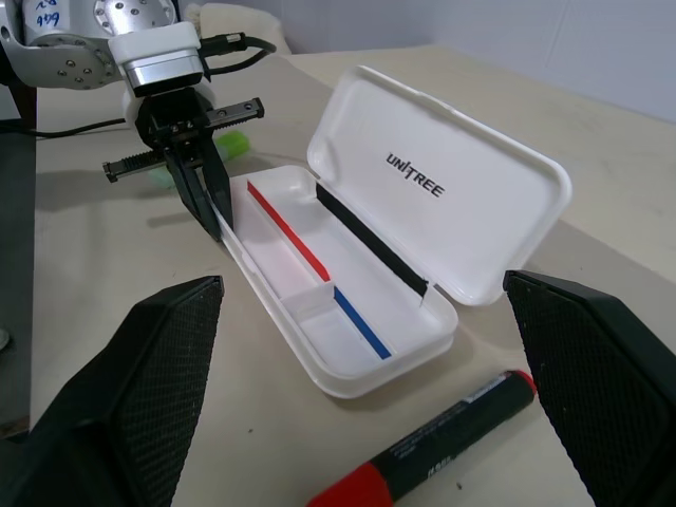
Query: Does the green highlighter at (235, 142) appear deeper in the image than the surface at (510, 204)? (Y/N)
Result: Y
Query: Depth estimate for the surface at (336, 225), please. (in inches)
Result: 12.0
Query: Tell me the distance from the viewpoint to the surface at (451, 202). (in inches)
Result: 9.9
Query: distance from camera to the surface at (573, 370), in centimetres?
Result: 7.4
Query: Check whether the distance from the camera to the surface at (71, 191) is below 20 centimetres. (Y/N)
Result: N
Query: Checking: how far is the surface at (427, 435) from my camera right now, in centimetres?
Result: 17.7
